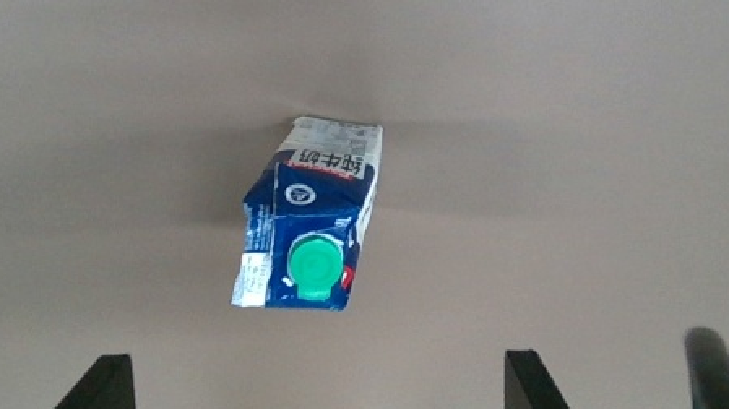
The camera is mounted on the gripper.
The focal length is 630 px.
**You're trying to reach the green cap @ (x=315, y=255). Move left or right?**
Looks like left.

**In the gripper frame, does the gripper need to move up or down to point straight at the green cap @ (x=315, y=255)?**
It's down in the gripper's frame.

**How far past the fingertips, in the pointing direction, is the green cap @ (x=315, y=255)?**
About 20.1 cm, forward only.

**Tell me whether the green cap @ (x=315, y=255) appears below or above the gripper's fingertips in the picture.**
The green cap @ (x=315, y=255) appears above the gripper's fingertips in the picture.

